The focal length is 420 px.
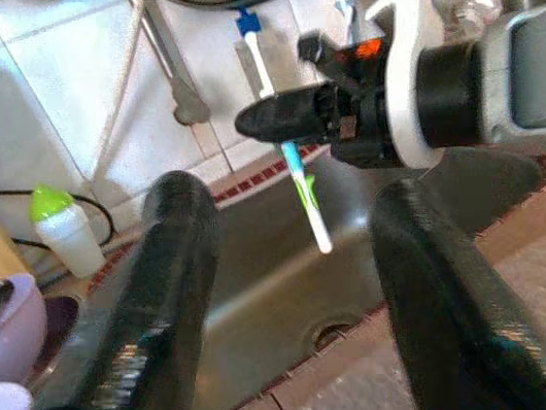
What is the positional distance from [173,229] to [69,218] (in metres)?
0.425

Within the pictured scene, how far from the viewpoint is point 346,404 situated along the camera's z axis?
0.202 m

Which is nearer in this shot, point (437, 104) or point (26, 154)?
point (437, 104)

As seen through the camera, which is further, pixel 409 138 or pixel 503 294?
pixel 409 138

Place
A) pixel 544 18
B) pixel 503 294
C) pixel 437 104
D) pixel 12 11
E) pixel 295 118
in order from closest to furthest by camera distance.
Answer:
pixel 503 294 → pixel 544 18 → pixel 437 104 → pixel 295 118 → pixel 12 11

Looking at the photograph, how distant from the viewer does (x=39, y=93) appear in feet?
1.662

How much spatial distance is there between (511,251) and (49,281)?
483 millimetres

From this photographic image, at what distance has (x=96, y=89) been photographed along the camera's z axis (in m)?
0.532

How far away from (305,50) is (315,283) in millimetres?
421

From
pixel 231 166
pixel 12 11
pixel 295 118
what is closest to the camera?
pixel 295 118

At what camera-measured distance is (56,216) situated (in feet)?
1.448

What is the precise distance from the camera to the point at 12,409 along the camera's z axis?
0.204 meters

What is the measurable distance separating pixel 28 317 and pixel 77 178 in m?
0.276

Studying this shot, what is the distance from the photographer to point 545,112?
0.148 meters

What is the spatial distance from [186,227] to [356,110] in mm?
143

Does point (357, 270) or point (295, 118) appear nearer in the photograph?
point (295, 118)

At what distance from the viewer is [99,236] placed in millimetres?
548

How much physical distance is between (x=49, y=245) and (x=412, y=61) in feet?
1.385

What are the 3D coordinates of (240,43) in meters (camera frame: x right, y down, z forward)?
(-0.046, -0.224, 0.569)

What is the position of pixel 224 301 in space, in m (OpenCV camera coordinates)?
(-0.066, 0.130, 0.561)

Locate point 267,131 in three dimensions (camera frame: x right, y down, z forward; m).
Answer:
(-0.004, -0.044, 0.247)

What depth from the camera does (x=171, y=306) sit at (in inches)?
2.48

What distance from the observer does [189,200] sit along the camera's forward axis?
0.092m
